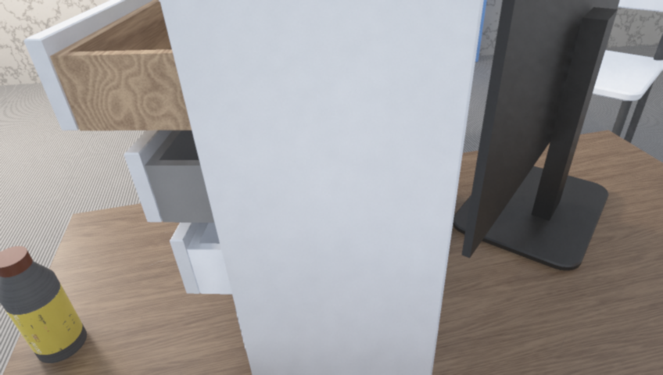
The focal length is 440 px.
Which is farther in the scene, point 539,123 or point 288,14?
point 539,123

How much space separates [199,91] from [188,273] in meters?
0.19

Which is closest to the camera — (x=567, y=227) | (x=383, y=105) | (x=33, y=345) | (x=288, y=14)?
(x=288, y=14)

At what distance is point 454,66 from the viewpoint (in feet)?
0.83

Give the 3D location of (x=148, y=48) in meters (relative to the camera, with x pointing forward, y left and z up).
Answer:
(0.409, 0.169, 0.128)

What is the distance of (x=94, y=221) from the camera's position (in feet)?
2.24

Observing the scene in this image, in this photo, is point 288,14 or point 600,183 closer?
point 288,14

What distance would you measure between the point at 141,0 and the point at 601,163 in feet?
2.40

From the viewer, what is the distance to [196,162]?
0.34 meters

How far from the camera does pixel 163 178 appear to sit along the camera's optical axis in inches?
13.52

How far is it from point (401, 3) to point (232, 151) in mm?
140

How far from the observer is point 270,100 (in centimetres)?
27.2

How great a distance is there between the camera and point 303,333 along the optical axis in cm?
39.8

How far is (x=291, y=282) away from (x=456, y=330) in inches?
8.92

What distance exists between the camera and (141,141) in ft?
1.14

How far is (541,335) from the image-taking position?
0.48 m

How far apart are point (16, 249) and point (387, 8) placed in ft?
1.38

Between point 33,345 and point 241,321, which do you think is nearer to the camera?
point 241,321

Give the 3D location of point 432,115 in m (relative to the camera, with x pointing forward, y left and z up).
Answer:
(0.271, -0.062, 0.044)

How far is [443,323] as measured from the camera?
1.633ft

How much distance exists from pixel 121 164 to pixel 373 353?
2.02 metres

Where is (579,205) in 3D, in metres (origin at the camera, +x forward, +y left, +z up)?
(0.645, -0.360, -0.027)

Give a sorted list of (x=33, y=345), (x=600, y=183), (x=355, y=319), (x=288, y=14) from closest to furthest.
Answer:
(x=288, y=14) < (x=355, y=319) < (x=33, y=345) < (x=600, y=183)
